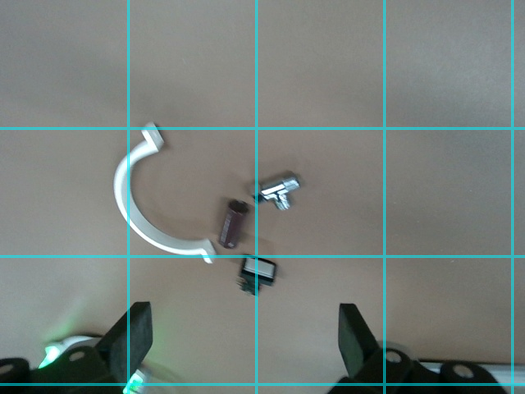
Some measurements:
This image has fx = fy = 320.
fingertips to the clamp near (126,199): 31.8 cm
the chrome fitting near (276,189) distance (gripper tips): 23.4 cm
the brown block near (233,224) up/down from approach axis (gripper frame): up 1.0 cm
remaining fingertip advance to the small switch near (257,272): 27.2 cm
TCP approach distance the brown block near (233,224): 24.7 cm
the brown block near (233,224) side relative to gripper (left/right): left
